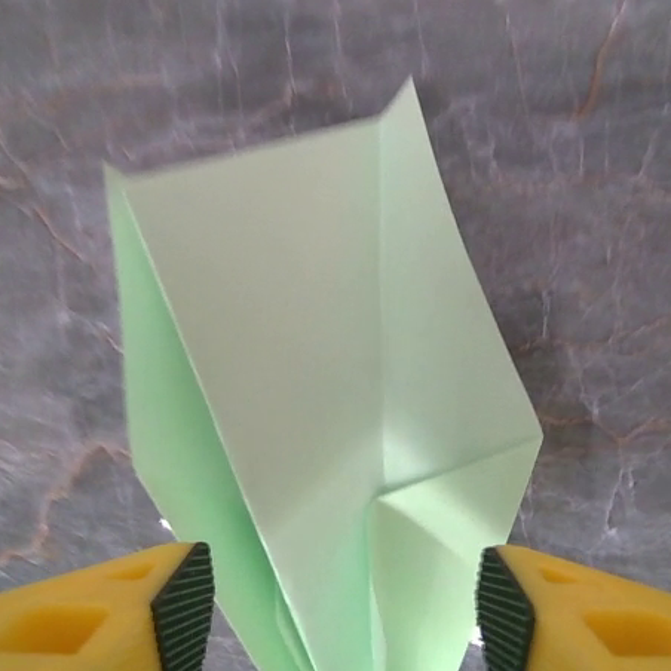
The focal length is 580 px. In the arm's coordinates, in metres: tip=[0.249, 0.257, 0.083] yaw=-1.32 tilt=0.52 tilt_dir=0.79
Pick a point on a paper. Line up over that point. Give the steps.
Paper: pixel (333, 426)
Going straight down, the gripper lands at: (412, 483)
Offset right in the picture: about -0.019 m
Offset up in the picture: about 0.015 m
Picture right, in the arm's axes = (cos(yaw), sin(yaw)) = (cos(-1.32), sin(-1.32)) = (0.248, -0.969)
Picture up, in the arm's axes = (-sin(yaw), cos(yaw)) = (0.969, 0.248)
Move = offset right * picture right + offset up * picture up = -0.019 * (0.248, -0.969) + 0.015 * (0.969, 0.248) = (0.010, 0.022) m
New position = tip + move = (0.249, 0.257) + (0.010, 0.022) = (0.259, 0.279) m
Distance to move = sqrt(0.010^2 + 0.022^2) = 0.024 m
Lined up before the move (within 0.02 m)? 0.024 >= 0.02, so no
